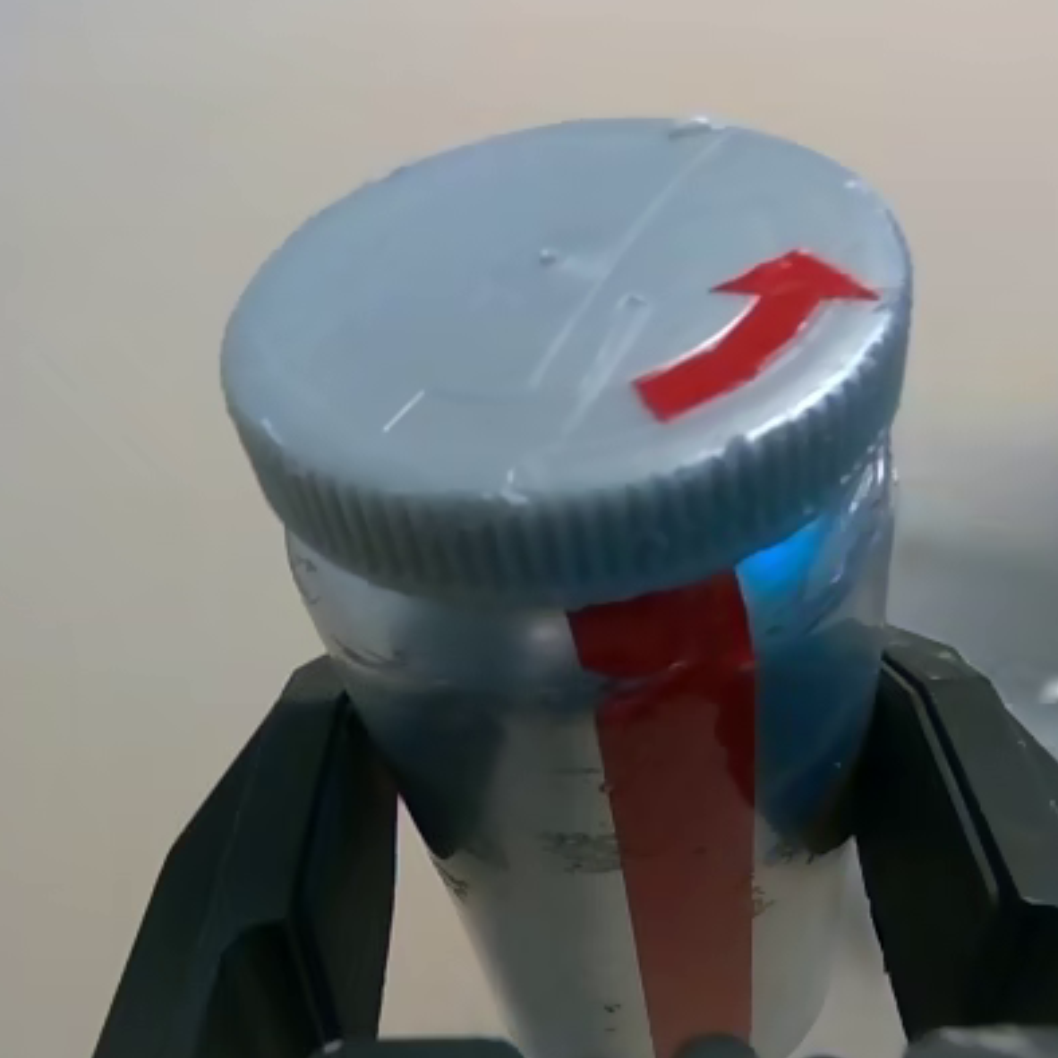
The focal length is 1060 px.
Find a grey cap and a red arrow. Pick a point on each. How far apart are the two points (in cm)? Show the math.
Grey cap: at (567, 363), depth ≈ 7.6 cm
Red arrow: at (793, 283), depth ≈ 7.7 cm
Gap in the image plane ≈ 1.8 cm
Depth gap = 7.7 - 7.6 = 0.1 cm
Distance = √(gap in the image plane² + depth gap²) = √(1.8² + 0.1²) = 1.8 cm
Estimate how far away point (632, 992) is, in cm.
11.3
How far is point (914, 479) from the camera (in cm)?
31.9
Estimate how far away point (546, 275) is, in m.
0.083
